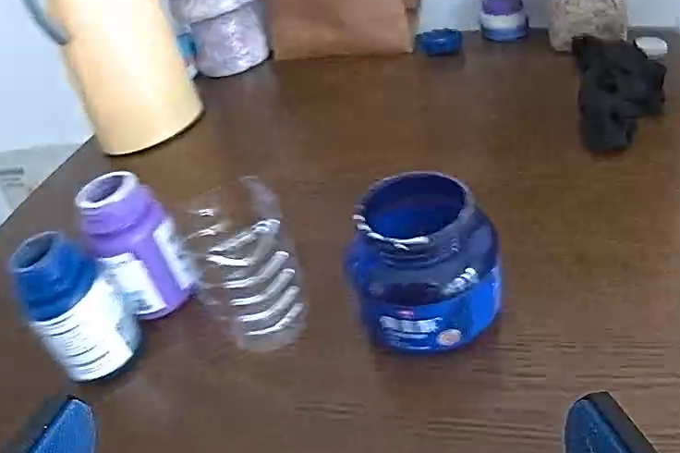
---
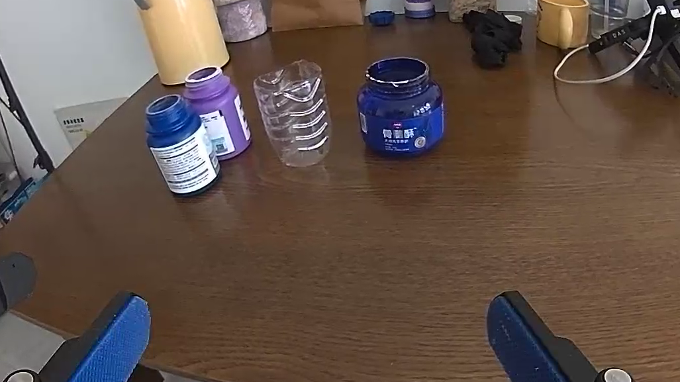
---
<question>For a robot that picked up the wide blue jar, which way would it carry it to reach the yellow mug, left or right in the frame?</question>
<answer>right</answer>
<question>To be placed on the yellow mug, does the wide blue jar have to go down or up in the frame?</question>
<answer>up</answer>
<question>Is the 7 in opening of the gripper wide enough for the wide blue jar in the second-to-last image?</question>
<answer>yes</answer>
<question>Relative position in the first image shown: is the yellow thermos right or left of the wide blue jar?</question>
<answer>left</answer>
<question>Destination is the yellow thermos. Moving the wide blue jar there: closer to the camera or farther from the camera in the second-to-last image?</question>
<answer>farther</answer>
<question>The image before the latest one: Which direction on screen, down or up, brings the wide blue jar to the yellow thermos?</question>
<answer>up</answer>
